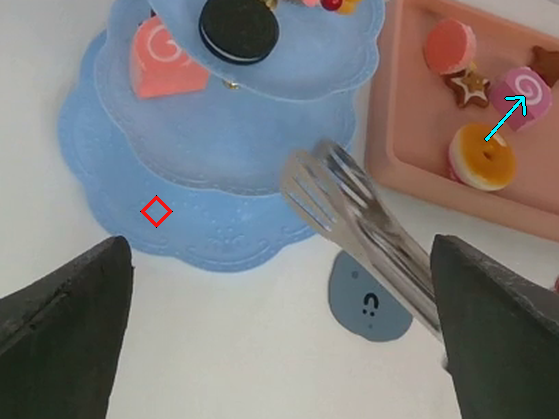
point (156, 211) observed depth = 50.1 cm
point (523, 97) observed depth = 59.5 cm
